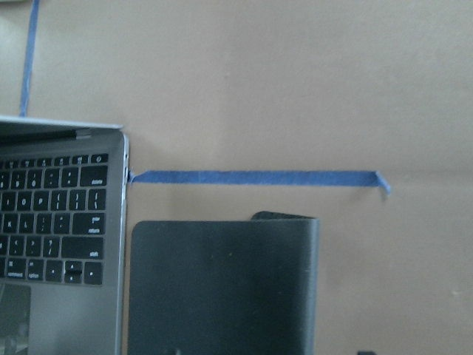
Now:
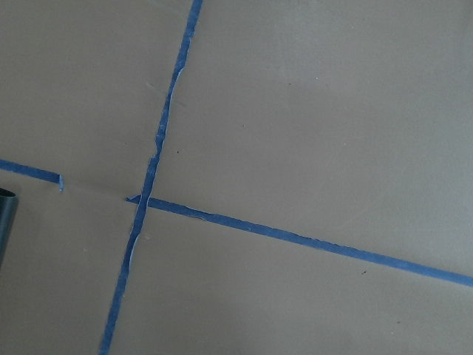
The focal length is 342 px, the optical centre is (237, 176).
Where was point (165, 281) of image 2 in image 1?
out of view
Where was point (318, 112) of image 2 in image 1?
out of view
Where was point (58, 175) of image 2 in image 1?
[372, 173]
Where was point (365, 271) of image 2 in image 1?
out of view
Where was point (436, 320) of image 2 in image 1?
out of view
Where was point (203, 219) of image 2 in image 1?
out of view
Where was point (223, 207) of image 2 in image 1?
out of view
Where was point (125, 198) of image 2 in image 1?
out of view
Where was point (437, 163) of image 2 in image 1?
out of view
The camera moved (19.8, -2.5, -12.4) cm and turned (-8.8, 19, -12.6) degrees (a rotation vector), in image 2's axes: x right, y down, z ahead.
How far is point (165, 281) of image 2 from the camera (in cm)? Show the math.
Same point in image 1: out of view, so can't triangulate
Depth ≈ 35.4 cm
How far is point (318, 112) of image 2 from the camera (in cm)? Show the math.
Same point in image 1: out of view, so can't triangulate
Depth ≈ 36.0 cm
